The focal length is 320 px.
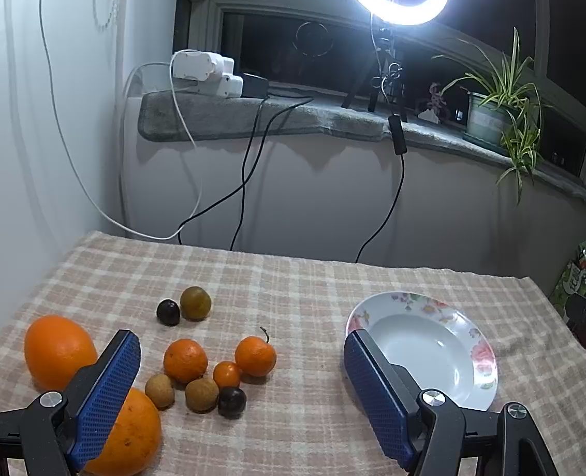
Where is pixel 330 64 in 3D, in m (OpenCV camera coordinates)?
(0.177, -0.718, 1.185)

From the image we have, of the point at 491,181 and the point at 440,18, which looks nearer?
the point at 491,181

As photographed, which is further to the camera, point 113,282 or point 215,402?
point 113,282

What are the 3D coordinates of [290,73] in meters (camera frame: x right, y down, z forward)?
(0.011, -0.678, 1.199)

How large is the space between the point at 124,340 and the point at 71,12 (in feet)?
1.43

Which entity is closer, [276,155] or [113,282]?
[113,282]

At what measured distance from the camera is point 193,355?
0.24 metres

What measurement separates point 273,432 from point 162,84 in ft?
2.07

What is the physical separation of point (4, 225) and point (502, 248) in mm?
944

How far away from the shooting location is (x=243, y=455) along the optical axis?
0.20 meters

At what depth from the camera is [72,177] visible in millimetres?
372

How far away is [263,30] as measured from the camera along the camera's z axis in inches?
43.10

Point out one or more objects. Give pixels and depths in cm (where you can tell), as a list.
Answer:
- short stem [263,333]
- brownish-green fruit [196,302]: 31.6 cm
- plate [484,360]: 28.8 cm
- dark plum [233,400]: 22.5 cm

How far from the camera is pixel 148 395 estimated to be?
21.4 cm

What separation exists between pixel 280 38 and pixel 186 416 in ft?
4.32

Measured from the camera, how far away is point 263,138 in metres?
0.52

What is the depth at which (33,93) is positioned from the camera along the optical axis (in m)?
0.24

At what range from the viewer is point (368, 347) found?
0.10m
